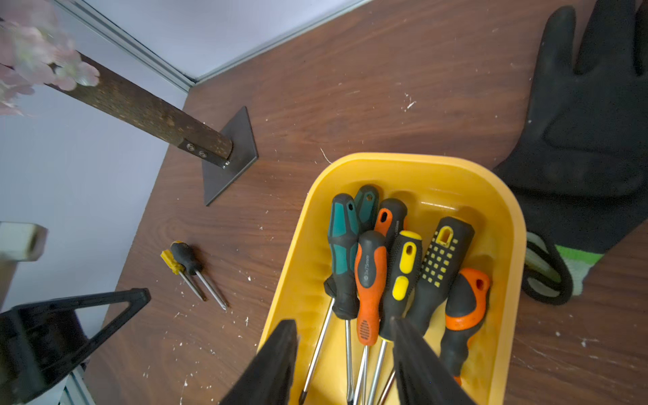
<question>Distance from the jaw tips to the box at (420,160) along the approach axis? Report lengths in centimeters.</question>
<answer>approximately 10.2 centimeters</answer>
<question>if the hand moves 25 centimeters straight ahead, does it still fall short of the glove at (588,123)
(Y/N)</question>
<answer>N</answer>
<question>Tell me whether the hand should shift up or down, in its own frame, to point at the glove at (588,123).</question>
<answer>up</answer>
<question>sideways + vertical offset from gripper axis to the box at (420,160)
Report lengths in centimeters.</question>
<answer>5.8 centimeters right / 4.0 centimeters up</answer>
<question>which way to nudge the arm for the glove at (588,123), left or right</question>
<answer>right</answer>
